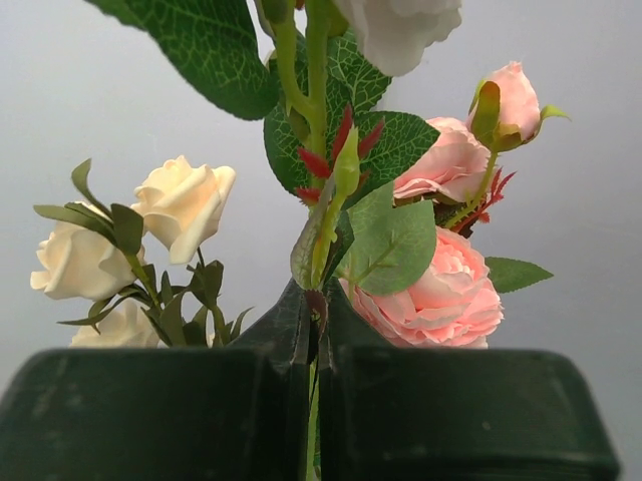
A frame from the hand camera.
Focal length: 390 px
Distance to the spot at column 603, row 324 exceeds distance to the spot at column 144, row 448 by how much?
25.7 centimetres.

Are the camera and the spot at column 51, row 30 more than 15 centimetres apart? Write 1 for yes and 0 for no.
1

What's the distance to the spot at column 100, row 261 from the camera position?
15.7 centimetres.

